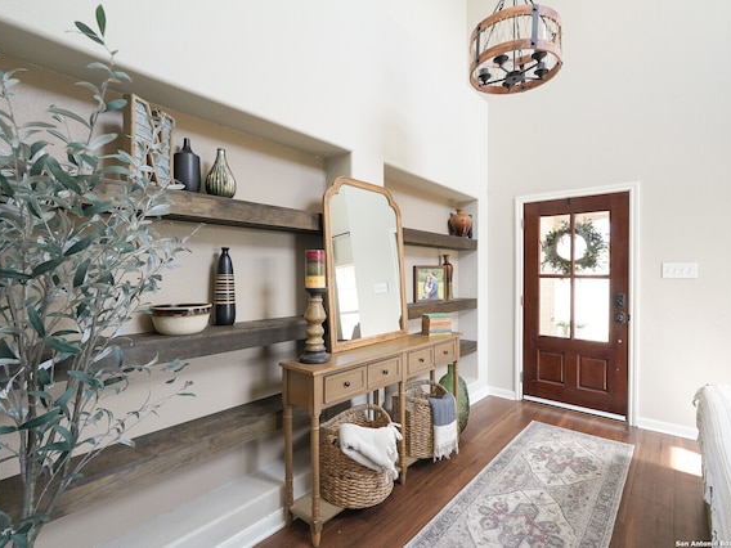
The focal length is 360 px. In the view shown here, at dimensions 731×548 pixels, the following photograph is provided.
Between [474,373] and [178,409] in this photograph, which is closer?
[178,409]

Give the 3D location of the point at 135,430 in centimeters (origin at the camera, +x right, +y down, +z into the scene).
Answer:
(-103, 70, 167)

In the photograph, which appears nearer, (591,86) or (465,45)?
(591,86)

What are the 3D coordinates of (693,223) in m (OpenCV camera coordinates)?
(2.63, -0.41, 2.85)

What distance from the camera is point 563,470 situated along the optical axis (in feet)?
7.89

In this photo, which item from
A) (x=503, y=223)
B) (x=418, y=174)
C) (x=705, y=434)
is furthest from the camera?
(x=503, y=223)

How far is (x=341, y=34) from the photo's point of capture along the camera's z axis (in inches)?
89.9

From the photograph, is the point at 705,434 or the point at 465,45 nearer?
the point at 705,434

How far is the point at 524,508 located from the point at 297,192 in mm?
2295

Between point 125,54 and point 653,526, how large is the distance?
330cm

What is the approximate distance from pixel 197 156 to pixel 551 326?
11.0ft

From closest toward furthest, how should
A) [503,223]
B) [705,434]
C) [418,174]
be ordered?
[705,434]
[418,174]
[503,223]

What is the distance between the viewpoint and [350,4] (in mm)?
2332

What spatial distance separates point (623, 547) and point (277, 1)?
3265mm

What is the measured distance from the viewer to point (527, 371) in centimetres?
371

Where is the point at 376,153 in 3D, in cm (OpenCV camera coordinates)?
(8, -85, 256)

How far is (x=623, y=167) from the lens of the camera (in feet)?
10.3

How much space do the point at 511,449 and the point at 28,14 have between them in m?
3.44

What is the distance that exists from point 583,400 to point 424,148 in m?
2.76

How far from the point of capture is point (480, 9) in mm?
3960

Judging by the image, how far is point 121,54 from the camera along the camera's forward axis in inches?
56.1

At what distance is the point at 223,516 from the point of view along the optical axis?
1.73 metres

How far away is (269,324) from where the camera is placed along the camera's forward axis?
195 centimetres
